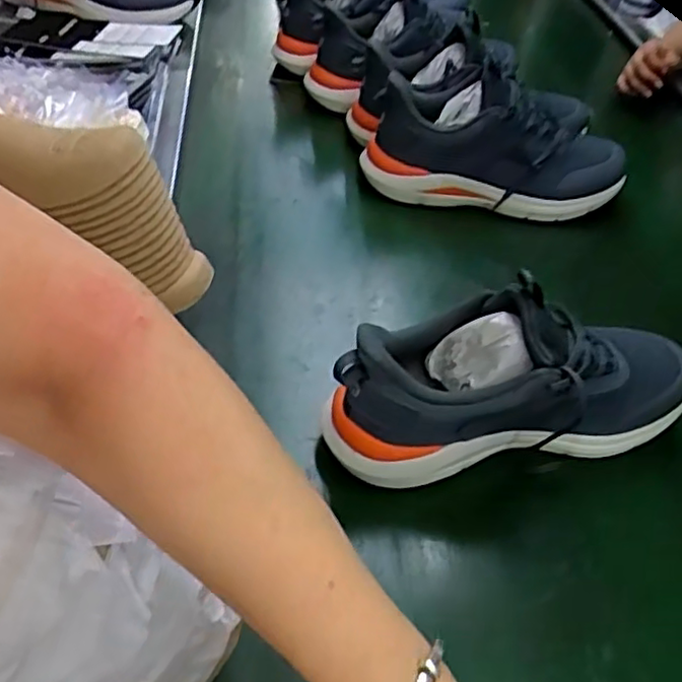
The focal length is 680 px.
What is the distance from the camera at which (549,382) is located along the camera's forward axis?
0.477 m

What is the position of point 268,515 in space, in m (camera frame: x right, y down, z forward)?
(-0.025, 0.061, 0.238)

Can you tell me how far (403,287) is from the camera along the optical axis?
73.1cm

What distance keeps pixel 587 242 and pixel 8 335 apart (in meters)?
0.763

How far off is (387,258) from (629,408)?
307mm

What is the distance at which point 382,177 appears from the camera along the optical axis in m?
0.822

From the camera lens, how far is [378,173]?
2.687 feet

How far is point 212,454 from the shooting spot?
0.750 feet

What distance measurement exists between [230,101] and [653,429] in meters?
0.738

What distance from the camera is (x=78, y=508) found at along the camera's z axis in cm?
29.6

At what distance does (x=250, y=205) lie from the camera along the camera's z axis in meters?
0.801

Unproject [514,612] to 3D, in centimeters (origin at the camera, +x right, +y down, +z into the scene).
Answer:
(12.8, 20.1, 50.2)

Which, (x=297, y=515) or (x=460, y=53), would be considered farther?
(x=460, y=53)

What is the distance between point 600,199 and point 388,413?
20.21 inches

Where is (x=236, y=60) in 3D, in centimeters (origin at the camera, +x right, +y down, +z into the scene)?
(-16.2, -43.7, 105.9)

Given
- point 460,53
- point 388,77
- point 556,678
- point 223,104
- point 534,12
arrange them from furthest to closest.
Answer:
point 534,12, point 223,104, point 460,53, point 388,77, point 556,678

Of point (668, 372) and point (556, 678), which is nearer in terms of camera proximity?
point (556, 678)

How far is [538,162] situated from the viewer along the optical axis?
81.4 centimetres

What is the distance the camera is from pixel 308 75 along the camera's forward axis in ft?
3.160

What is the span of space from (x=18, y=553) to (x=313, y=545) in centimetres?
12.1

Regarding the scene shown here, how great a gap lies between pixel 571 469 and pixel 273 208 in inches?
18.06

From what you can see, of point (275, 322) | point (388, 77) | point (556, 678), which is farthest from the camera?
point (388, 77)

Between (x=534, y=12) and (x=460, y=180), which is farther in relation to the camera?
(x=534, y=12)
